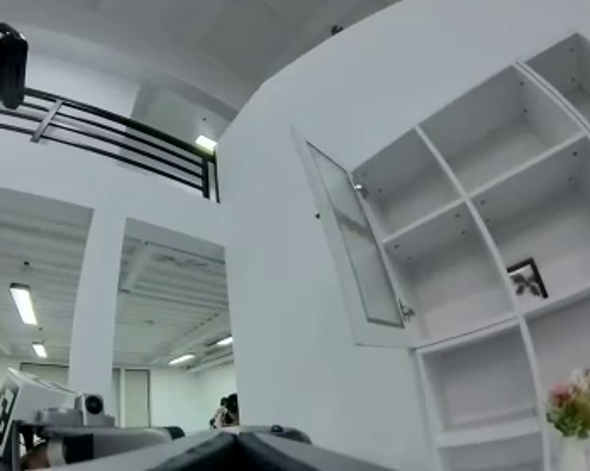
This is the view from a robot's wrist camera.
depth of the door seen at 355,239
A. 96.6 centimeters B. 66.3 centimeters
B.

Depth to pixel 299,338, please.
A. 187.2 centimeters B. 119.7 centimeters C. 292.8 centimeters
B.

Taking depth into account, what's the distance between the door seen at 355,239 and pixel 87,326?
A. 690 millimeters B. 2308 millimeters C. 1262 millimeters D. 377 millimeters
C.

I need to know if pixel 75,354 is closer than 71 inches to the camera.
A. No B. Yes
B.

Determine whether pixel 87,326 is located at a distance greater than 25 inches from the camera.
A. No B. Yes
B.

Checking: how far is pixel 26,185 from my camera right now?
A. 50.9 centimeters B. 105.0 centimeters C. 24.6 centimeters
B.

